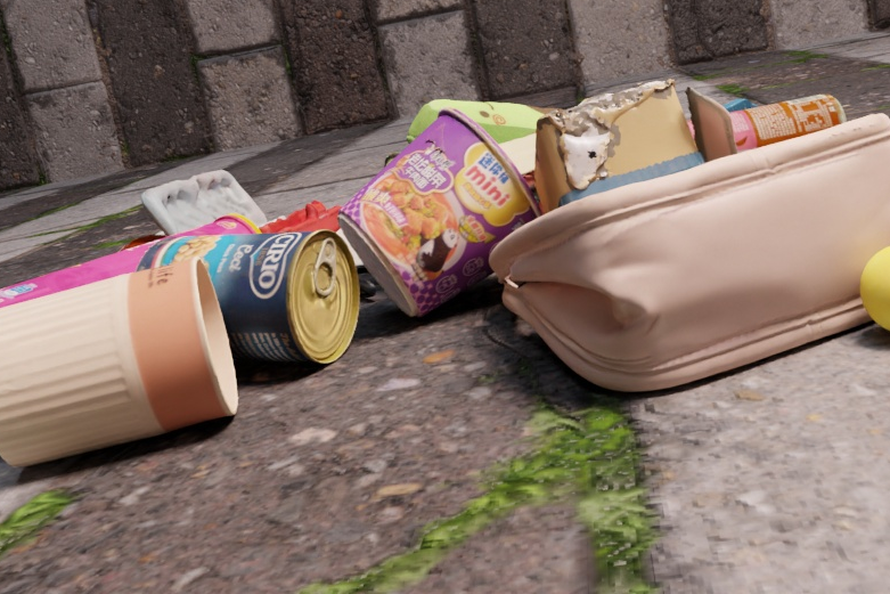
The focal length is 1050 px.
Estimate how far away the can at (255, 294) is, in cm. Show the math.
Endpoints: (138, 268), (353, 260)
Physical size ~ 12.5 cm
Size in pixels = sqrt((353 - 138)**2 + (268 - 260)**2) = 215 px
Distance = focal length * physical size / size in pixels = 1050 * 12.5 / 215 = 61.0 cm
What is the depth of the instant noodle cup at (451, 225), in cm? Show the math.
Endpoints: (376, 279), (506, 153)
Physical size ~ 11.4 cm
Size in pixels = sqrt((506 - 376)**2 + (279 - 153)**2) = 181 px
Distance = focal length * physical size / size in pixels = 1050 * 11.4 / 181 = 66.1 cm
